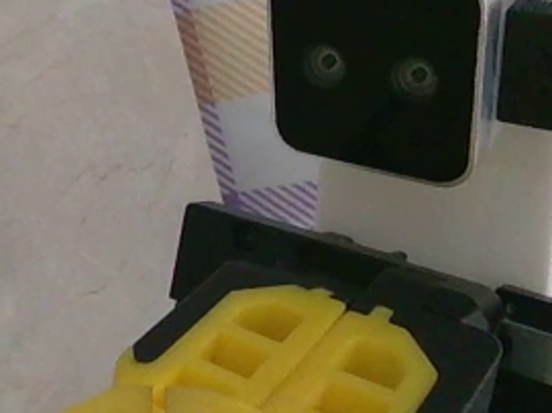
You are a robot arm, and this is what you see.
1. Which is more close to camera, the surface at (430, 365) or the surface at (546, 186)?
surface at (430, 365)
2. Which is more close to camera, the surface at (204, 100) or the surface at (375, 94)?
surface at (375, 94)
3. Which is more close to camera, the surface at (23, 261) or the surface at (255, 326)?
surface at (255, 326)
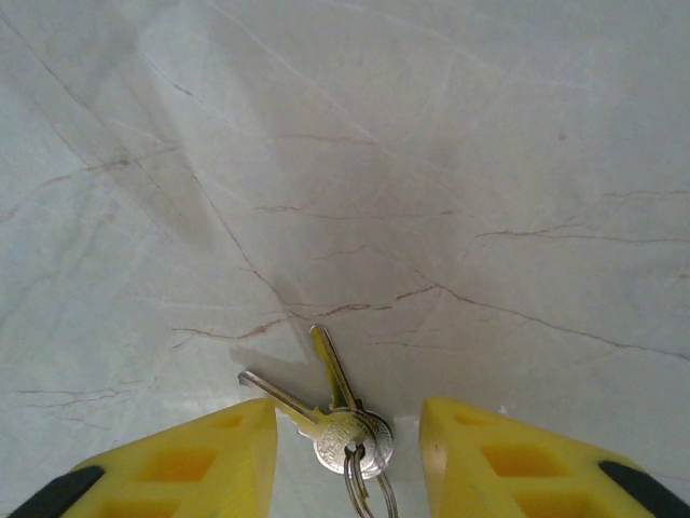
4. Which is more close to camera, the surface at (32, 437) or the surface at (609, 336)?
surface at (609, 336)
